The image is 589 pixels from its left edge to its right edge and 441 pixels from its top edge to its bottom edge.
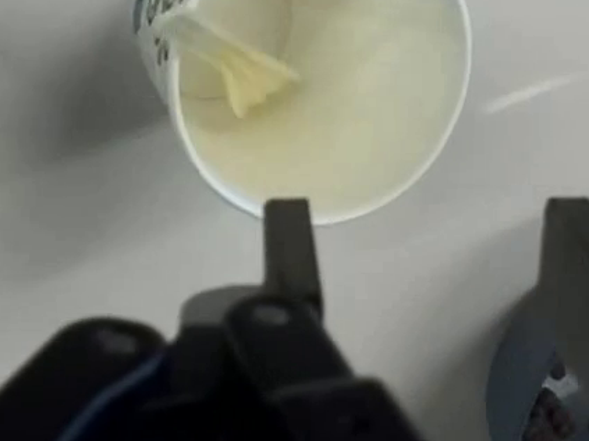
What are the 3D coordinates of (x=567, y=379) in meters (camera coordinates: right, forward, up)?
(0.108, 0.419, -0.063)

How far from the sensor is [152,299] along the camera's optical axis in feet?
1.33

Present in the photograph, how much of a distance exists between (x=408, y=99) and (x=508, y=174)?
15.2 cm

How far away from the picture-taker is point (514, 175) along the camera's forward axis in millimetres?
449

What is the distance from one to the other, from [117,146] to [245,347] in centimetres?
26.6

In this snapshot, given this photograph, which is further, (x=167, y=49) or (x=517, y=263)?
(x=517, y=263)

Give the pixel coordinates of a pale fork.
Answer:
[255, 77]

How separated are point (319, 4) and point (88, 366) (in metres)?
0.26

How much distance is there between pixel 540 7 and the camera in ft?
1.39

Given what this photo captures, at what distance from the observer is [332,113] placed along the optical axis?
0.34m

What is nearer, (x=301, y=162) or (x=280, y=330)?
(x=280, y=330)

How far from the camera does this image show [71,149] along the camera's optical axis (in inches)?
14.61

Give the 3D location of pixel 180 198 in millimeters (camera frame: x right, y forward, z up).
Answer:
(-44, 394, 9)

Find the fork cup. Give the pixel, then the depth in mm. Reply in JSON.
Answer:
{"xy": [362, 86], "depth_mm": 330}

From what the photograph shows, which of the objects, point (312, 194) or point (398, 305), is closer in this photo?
point (312, 194)

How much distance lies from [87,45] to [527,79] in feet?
0.62

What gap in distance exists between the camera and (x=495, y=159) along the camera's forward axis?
44.2 cm

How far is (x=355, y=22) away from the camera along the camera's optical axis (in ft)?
1.09

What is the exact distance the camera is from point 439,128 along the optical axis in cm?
29.5
